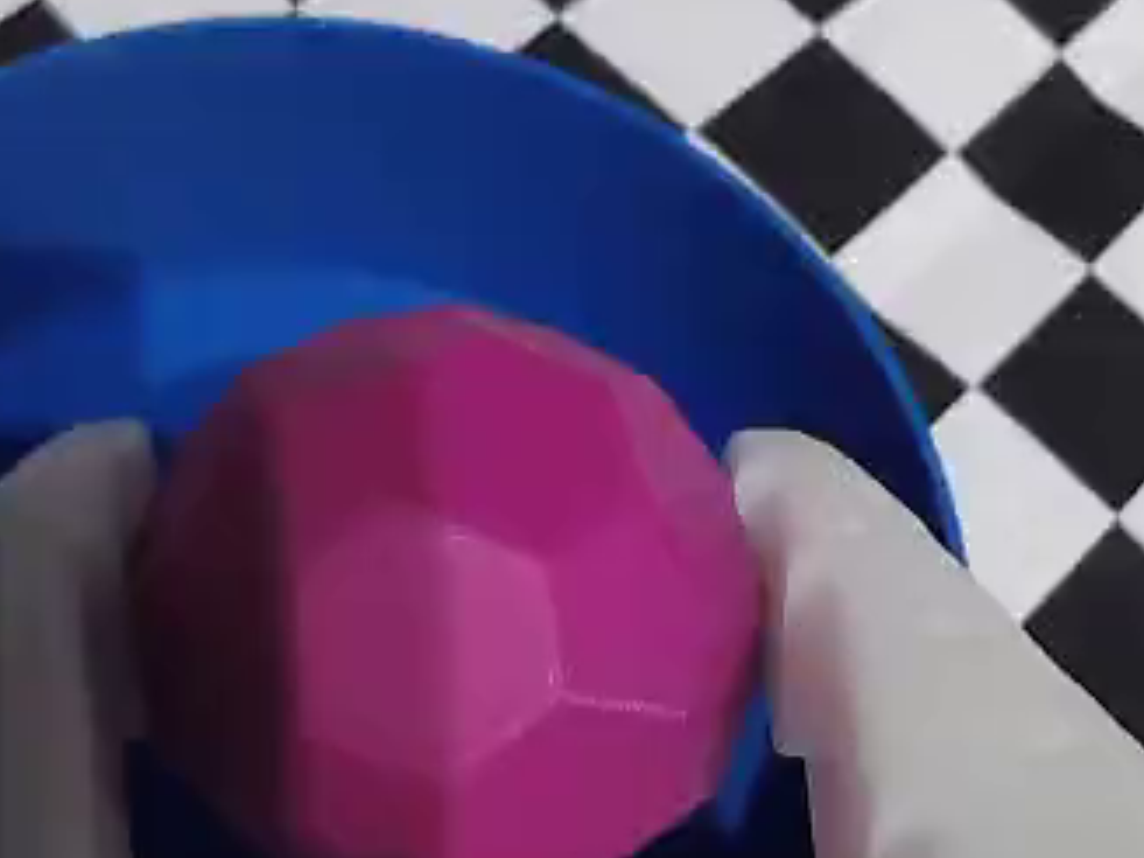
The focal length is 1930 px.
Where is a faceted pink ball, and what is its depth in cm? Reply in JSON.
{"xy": [446, 583], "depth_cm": 9.6}
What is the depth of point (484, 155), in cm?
16.5
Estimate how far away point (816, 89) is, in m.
0.20
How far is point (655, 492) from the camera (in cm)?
10.5
